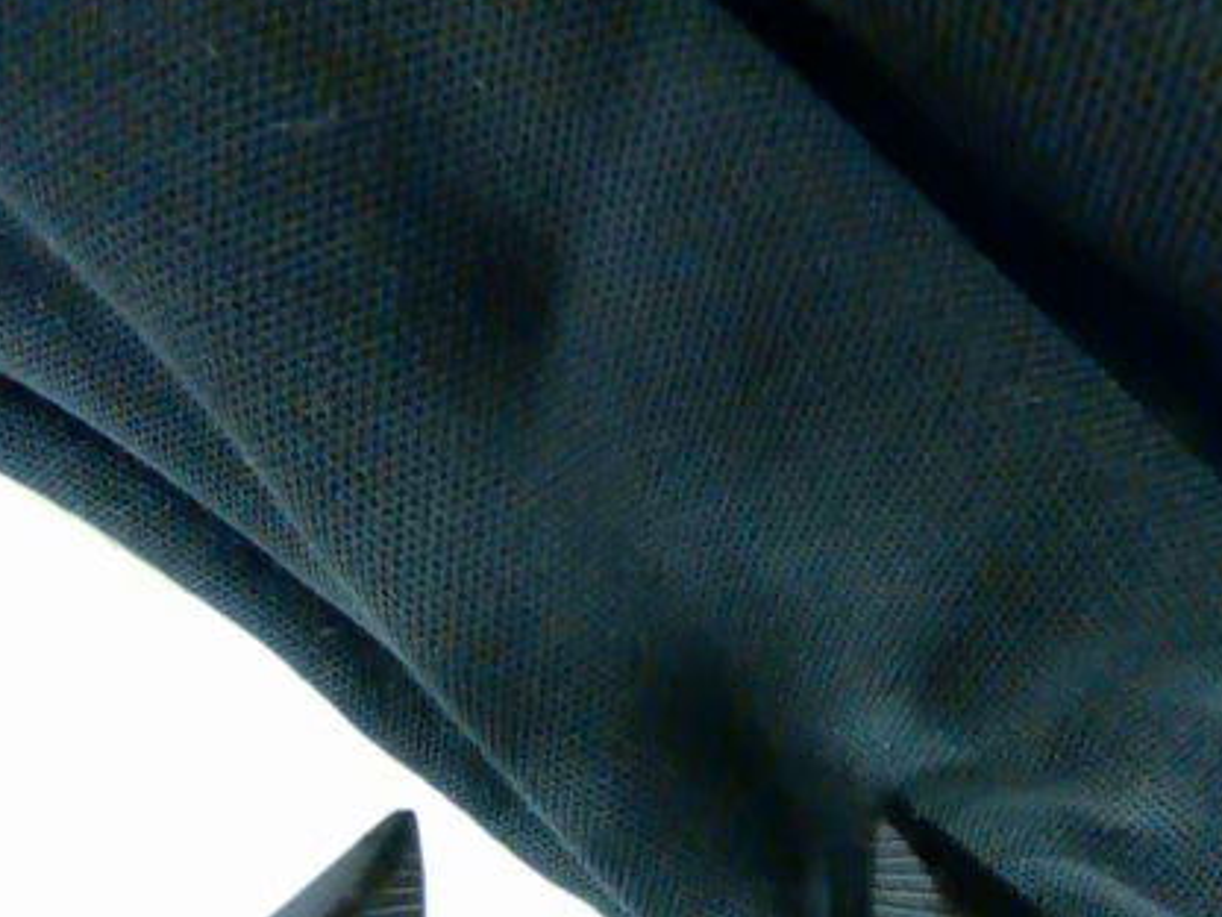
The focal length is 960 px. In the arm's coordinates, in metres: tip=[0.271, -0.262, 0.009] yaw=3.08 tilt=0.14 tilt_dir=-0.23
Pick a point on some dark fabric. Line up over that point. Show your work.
Dark fabric: at (841, 398)
Going straight down, the gripper lands at: (674, 837)
Offset right in the image ≈ 0.013 m
Offset up in the image ≈ 0.046 m
Image right, in the arm's axes = (cos(yaw), sin(yaw)) = (cos(3.08), sin(3.08)) = (-0.998, 0.062)
Image up, in the arm's axes = (-sin(yaw), cos(yaw)) = (-0.062, -0.998)
Move = offset right * image right + offset up * image up = 0.013 * (-0.998, 0.062) + 0.046 * (-0.062, -0.998) = (-0.016, -0.045) m
Target = tip + move = (0.271, -0.262) + (-0.016, -0.045) = (0.255, -0.307) m
Length of the move = sqrt((-0.016)^2 + (-0.045)^2) = 0.048 m
Lined up to begin with (within 0.02 m)? 0.048 >= 0.02, so no
